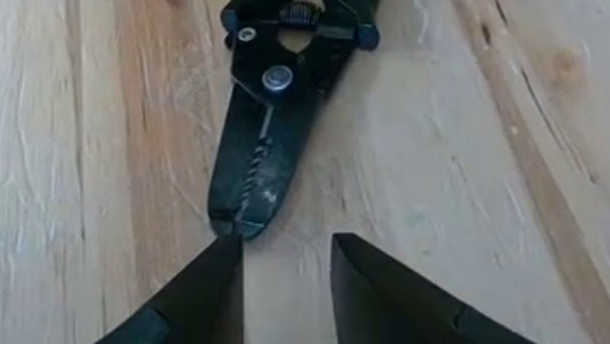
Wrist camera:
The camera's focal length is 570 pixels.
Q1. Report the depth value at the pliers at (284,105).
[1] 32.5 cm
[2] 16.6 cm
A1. 2

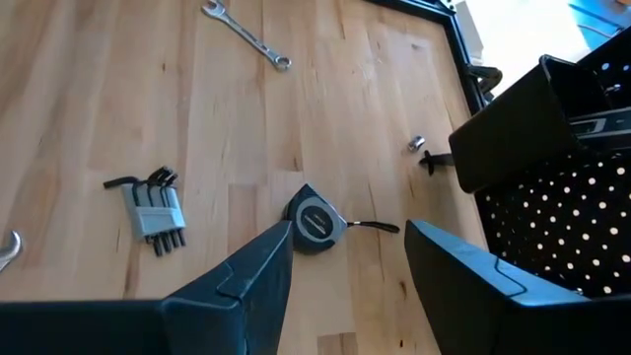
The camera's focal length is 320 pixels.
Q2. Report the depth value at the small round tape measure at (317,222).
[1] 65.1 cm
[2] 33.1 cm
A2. 2

